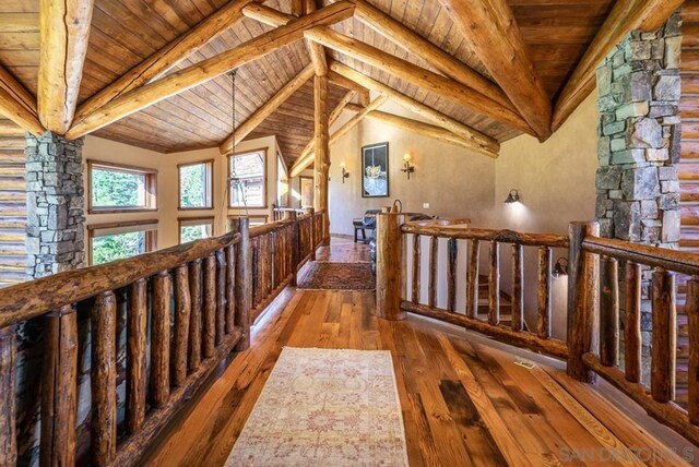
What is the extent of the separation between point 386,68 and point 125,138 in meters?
5.18

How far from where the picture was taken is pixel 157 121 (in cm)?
647

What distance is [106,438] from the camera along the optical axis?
115 centimetres

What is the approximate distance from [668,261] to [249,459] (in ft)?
6.17

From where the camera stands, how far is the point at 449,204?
7902 millimetres

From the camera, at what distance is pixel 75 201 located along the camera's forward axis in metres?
4.76

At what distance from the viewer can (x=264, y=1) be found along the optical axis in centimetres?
486

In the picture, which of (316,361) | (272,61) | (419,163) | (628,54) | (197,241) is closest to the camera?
(197,241)

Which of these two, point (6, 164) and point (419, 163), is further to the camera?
point (419, 163)

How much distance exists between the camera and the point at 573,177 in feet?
12.9

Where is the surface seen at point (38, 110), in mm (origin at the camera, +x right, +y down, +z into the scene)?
(-3673, -1452, 4051)

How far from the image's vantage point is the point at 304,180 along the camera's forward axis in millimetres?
11766

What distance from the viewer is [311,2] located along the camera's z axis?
5395mm

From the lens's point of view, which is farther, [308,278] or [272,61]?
[272,61]

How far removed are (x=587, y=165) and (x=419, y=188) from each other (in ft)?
16.3

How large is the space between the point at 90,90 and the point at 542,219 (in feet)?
20.4

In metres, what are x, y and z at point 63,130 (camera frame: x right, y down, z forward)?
(-3.64, -1.32, 4.37)

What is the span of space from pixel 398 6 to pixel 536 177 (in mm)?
3018

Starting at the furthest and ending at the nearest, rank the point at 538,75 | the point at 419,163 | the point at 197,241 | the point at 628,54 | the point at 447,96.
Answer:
the point at 419,163 → the point at 447,96 → the point at 538,75 → the point at 628,54 → the point at 197,241

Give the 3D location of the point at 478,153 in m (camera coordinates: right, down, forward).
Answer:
(2.72, -1.69, 7.21)

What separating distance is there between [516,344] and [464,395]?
0.72 m

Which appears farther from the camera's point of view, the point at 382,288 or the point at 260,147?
the point at 260,147

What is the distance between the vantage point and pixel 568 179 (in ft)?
13.3
